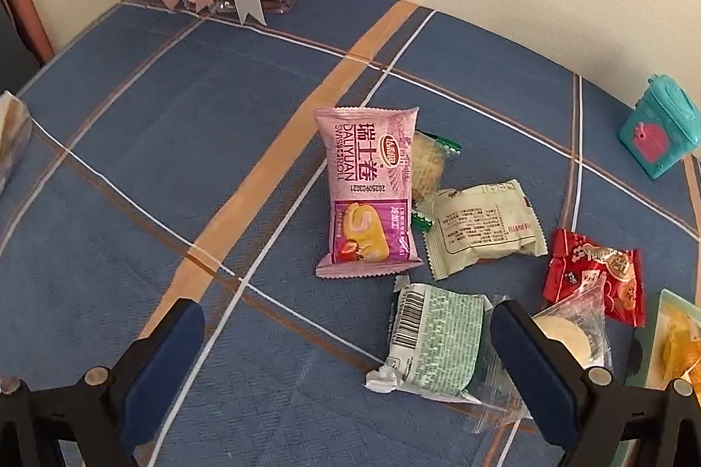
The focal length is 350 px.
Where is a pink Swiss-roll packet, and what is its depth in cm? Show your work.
Location: (368, 193)
Opposite edges: (367, 108), (368, 276)
Size in pixels = √((368 − 367)² + (276 − 108)²) = 168 px
True size ≈ 10.1 cm
Distance from the camera = focal length × true size ÷ size in pixels = 350 × 10.1 ÷ 168 = 21.0 cm
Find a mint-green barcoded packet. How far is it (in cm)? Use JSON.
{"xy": [432, 339], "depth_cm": 17.3}
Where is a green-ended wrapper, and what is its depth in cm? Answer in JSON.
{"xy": [429, 164], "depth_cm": 23.4}
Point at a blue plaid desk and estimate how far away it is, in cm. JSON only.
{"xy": [130, 166], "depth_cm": 24.5}
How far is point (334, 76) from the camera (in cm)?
29.8
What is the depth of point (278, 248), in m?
0.221
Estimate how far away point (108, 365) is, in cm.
17.2
